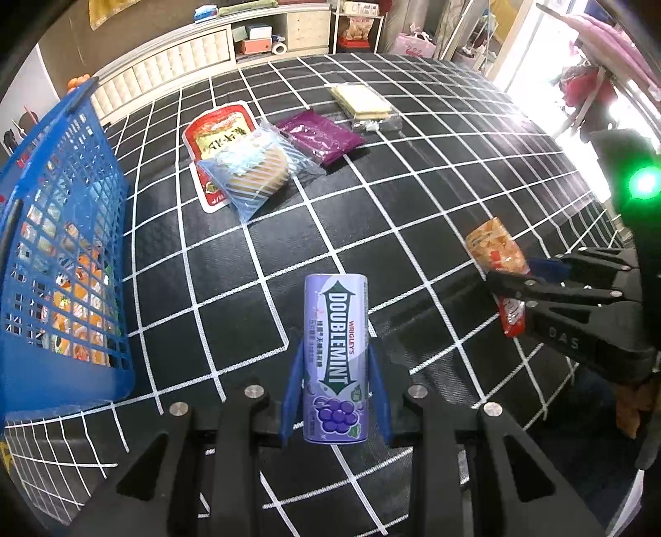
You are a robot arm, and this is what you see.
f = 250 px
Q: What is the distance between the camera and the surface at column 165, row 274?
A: The camera is 15.9 cm from the surface at column 165, row 274.
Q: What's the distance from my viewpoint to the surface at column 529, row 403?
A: Estimated at 13.6 cm.
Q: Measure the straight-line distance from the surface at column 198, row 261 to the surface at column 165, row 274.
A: roughly 3.0 cm
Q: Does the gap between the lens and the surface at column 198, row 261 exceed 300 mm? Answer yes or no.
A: No
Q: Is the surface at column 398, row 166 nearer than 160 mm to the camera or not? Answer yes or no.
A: No
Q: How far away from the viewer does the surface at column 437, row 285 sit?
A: It's about 16.9 cm away.
